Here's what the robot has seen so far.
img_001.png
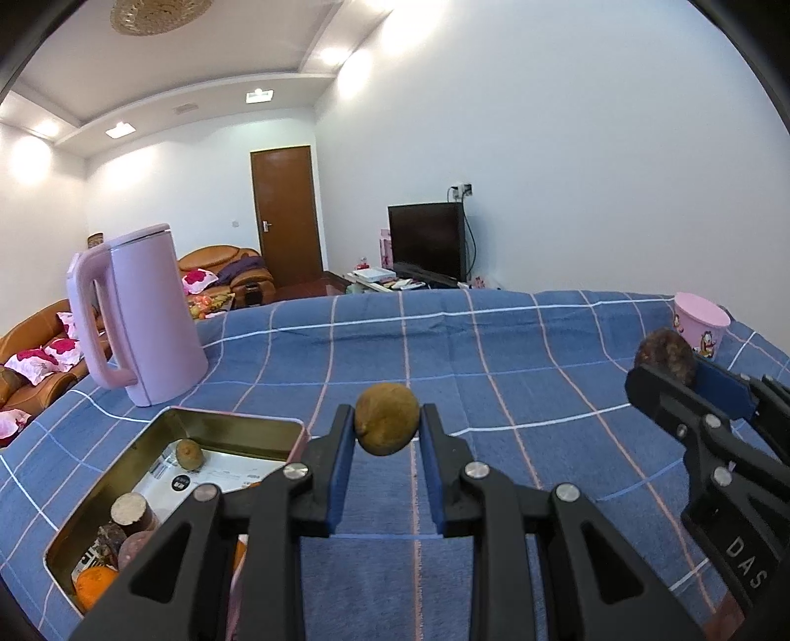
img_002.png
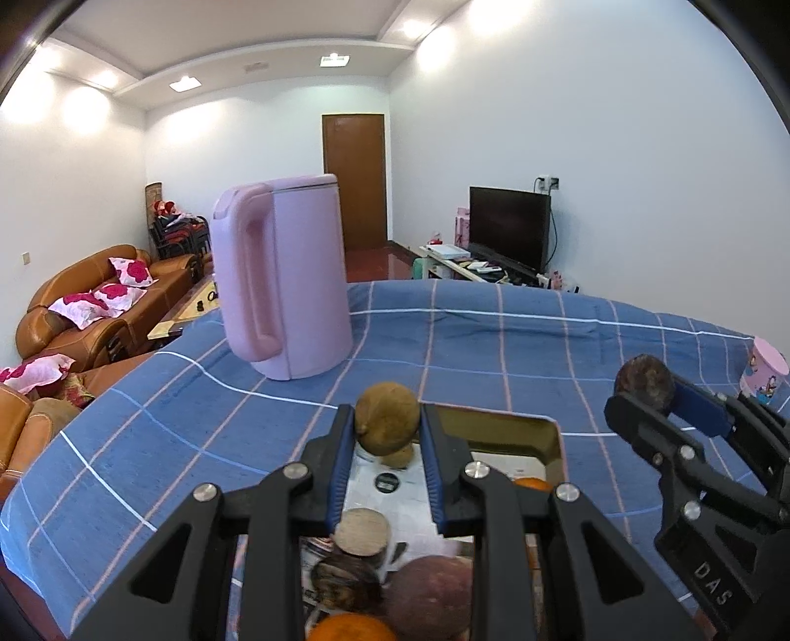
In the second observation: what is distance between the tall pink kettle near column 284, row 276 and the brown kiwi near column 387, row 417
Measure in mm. Just about 212 mm.
